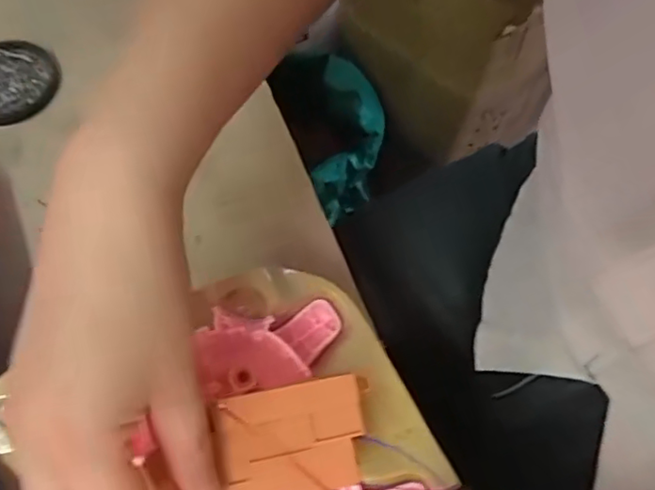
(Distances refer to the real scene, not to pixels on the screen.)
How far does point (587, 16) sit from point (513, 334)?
0.596ft

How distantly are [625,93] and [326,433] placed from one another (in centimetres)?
17.3

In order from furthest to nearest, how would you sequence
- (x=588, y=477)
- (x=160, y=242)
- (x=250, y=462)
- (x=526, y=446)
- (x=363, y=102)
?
(x=363, y=102), (x=526, y=446), (x=588, y=477), (x=250, y=462), (x=160, y=242)

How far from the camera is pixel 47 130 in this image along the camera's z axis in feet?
1.24

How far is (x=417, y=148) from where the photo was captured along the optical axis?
90.2 centimetres

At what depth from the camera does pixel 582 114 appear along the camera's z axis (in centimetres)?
24.7

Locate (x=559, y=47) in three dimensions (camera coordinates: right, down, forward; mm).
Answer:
(94, -80, 252)

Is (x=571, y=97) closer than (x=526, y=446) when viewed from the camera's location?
Yes

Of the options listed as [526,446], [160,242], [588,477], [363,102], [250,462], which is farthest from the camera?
[363,102]

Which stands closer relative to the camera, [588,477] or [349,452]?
[349,452]

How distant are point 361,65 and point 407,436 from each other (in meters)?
0.63

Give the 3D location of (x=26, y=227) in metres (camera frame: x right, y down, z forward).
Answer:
(-0.185, -0.011, 0.354)

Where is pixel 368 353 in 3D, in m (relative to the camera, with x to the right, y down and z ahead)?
(0.020, 0.053, 0.299)

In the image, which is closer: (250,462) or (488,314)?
(250,462)

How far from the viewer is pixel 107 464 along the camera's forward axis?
17.8cm

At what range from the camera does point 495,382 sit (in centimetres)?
36.8

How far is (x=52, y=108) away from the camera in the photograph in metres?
0.39

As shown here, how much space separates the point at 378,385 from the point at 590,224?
12.0cm

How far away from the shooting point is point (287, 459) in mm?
237

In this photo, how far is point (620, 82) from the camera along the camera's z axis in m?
0.24

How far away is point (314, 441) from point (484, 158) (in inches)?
12.93

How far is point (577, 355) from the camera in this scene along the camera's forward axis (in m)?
0.30

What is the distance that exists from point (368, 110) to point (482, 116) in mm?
152
